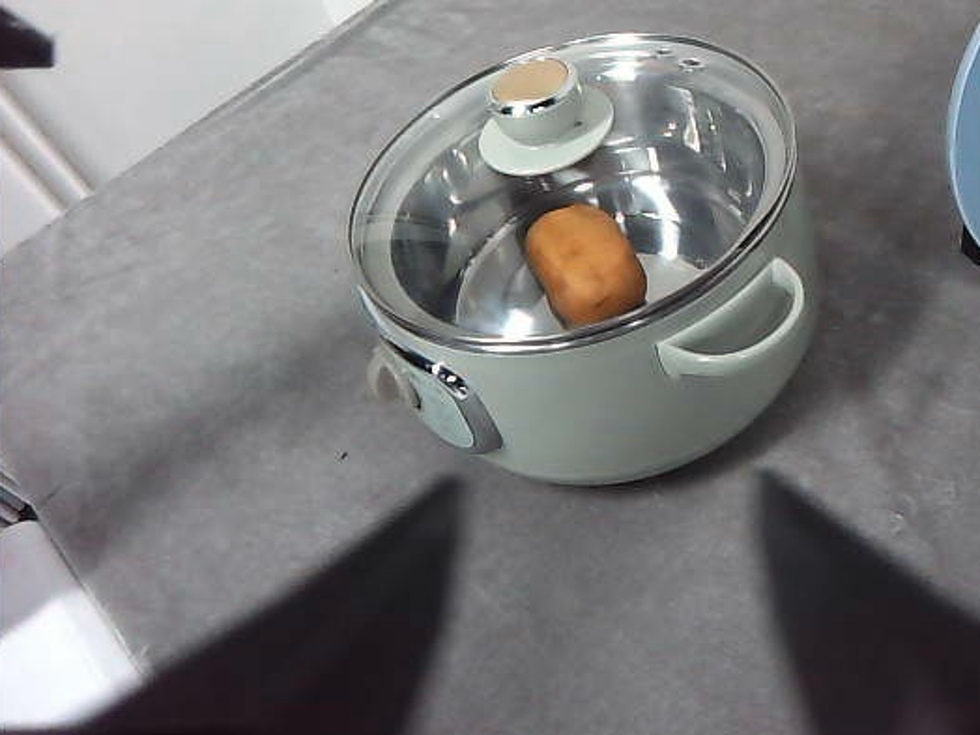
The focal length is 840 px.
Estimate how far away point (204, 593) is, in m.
0.487
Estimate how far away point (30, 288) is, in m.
0.743
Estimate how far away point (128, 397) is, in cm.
61.8
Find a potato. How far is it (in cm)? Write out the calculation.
Pixel: (582, 260)
Edge pixels: (541, 285), (626, 242)
Size in the image = sqrt((626 - 541)**2 + (285 - 242)**2) = 95 px
Physical size ~ 5.4 cm
Depth = focal length * physical size / size in the image = 840 * 5.4 / 95 = 47.7 cm
